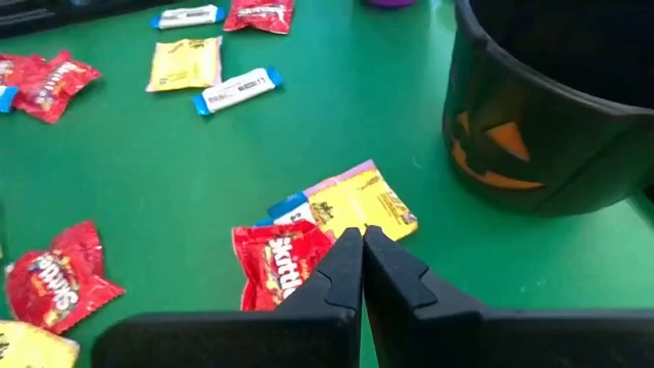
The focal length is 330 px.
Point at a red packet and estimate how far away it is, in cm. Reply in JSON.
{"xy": [264, 14], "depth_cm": 42.0}
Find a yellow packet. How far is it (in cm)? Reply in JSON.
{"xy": [187, 66], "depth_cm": 37.2}
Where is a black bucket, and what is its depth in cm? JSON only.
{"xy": [548, 117], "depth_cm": 16.5}
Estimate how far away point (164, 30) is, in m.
0.431
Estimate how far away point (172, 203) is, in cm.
29.0
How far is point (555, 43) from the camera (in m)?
0.281
